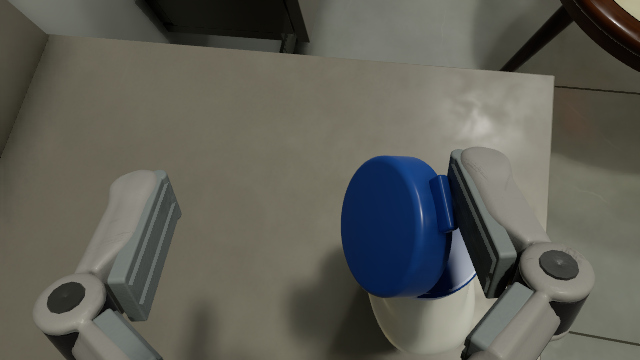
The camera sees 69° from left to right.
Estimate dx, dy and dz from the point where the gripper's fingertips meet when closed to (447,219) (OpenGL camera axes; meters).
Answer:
(0.033, -0.009, 0.010)

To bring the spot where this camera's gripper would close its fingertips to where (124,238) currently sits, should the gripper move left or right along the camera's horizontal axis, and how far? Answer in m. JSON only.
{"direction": "left", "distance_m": 0.039}

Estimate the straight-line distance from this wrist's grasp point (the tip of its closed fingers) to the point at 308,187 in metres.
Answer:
0.26

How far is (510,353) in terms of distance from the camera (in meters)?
0.07

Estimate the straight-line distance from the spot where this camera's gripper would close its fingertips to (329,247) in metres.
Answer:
0.24

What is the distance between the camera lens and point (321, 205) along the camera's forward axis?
0.37 meters

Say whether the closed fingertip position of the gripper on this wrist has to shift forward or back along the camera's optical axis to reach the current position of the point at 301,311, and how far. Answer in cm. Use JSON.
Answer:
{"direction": "forward", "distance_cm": 22.7}

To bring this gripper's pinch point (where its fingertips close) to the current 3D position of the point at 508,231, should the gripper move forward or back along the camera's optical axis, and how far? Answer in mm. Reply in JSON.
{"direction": "back", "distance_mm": 27}

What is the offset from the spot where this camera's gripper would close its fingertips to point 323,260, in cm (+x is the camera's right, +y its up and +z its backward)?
(0.5, -6.2, -23.6)

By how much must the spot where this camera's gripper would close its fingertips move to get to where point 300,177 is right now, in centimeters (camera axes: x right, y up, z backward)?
(-1.3, 0.2, -26.0)

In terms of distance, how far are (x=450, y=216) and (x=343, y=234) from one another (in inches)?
1.61

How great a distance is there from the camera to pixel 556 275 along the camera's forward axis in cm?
8.3

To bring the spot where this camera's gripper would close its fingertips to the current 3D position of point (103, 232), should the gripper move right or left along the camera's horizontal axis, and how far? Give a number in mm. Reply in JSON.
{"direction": "left", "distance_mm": 44}

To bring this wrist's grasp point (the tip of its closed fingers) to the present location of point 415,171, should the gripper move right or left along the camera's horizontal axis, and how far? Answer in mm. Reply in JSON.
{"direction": "right", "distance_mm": 27}

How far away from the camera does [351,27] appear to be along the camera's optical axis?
133.1 cm

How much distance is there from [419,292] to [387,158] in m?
0.04

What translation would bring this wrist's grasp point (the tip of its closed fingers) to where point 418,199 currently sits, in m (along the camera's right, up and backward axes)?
(0.027, -0.005, 0.007)

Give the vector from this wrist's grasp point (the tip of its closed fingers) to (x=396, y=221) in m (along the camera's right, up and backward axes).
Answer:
(0.022, -0.011, 0.001)

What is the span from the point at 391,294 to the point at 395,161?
3.5 centimetres

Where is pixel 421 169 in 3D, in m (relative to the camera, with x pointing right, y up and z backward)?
(0.026, 0.003, -0.121)
